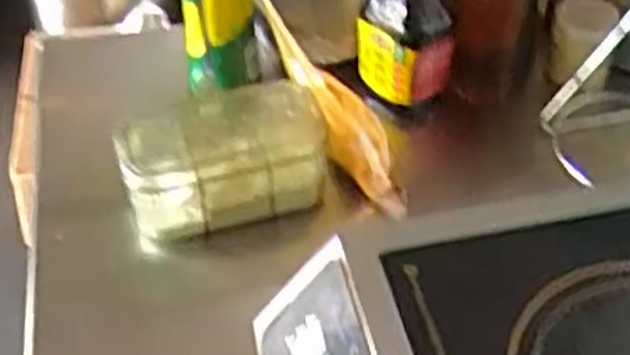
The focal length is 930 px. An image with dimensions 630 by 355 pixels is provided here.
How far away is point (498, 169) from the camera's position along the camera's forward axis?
3.307 ft

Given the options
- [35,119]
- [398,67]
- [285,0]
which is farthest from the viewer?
[35,119]

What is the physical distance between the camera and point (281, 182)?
83.4 cm

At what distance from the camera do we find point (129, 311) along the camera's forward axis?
91.6cm

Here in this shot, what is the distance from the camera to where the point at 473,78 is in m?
0.98

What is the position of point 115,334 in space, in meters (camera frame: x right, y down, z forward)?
(-0.192, 0.152, 0.925)

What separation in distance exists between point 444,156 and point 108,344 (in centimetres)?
39.4

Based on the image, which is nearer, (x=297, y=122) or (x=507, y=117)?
(x=297, y=122)

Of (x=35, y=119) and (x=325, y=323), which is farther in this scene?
(x=35, y=119)

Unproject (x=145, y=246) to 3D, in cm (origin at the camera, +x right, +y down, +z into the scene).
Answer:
(-15.6, 6.3, 87.3)

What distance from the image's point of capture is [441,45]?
36.78 inches

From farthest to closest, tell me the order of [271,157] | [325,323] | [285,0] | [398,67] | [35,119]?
1. [35,119]
2. [285,0]
3. [398,67]
4. [271,157]
5. [325,323]

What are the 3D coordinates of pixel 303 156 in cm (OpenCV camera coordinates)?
(-1.0, -1.9, 84.0)

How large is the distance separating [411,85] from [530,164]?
0.17m

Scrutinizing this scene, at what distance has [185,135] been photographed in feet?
2.84

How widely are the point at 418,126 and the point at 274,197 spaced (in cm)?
21.4

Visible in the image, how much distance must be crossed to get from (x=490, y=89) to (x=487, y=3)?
4.13 inches

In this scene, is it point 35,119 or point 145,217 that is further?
point 35,119

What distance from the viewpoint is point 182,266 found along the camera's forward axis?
89.2 cm

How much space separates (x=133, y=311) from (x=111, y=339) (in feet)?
0.12

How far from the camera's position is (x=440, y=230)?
2.206 feet

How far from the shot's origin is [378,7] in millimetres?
926

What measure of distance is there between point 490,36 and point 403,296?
40.7 centimetres
